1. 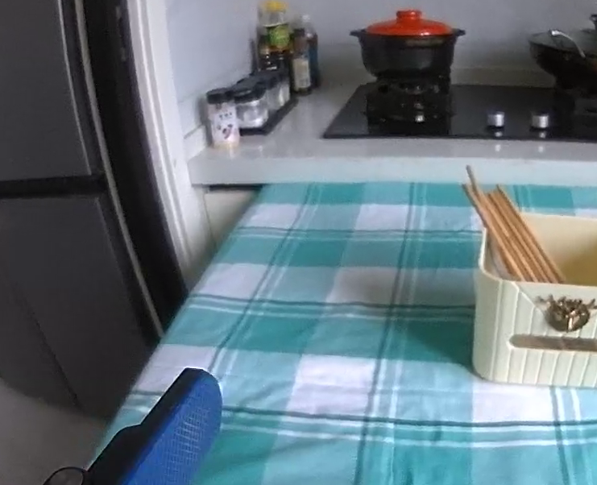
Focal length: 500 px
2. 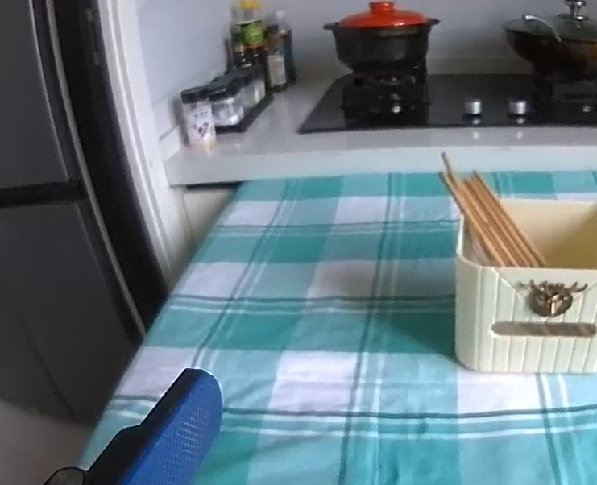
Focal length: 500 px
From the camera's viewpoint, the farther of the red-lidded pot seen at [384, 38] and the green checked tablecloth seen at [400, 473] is the red-lidded pot.
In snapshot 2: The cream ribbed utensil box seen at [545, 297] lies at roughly 0.376 meters from the camera.
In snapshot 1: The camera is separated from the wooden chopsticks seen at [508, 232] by 0.470 meters.
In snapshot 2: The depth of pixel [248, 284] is 0.644 meters.
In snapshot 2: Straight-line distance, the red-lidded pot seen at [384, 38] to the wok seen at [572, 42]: 0.382 meters.
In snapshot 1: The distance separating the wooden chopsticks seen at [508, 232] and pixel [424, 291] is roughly 0.154 meters.
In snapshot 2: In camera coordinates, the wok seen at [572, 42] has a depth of 0.792 meters.
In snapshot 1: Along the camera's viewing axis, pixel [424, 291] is 0.594 meters out.
